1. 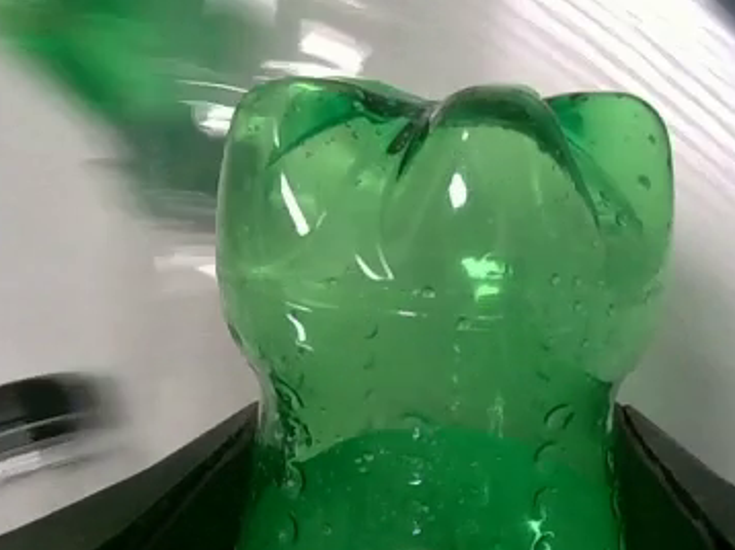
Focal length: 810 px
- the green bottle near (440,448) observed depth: 9.8 centimetres
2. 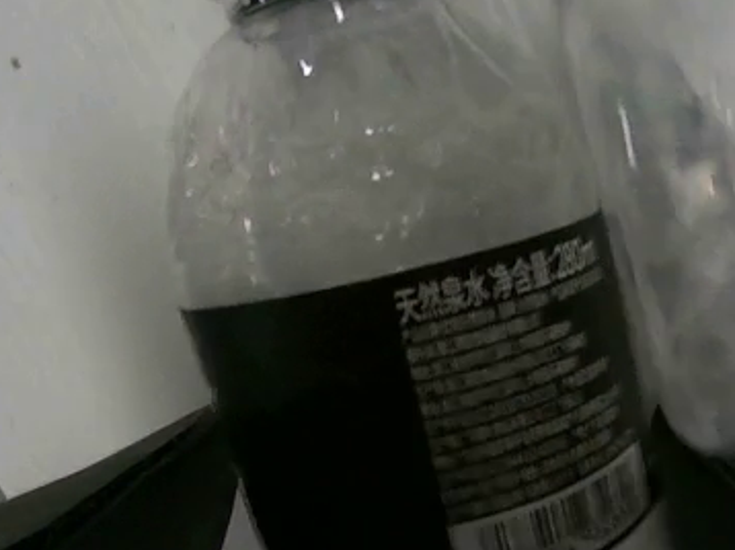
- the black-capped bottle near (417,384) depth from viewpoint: 9.5 centimetres
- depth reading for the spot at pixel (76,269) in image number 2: 17.6 centimetres
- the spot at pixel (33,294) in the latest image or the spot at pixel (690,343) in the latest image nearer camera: The spot at pixel (690,343) in the latest image
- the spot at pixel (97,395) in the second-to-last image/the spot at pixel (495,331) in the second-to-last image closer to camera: The spot at pixel (495,331) in the second-to-last image
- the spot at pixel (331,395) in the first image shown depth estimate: 10.2 centimetres
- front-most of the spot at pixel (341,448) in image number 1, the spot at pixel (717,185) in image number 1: The spot at pixel (341,448) in image number 1
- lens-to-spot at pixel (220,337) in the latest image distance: 10.6 centimetres
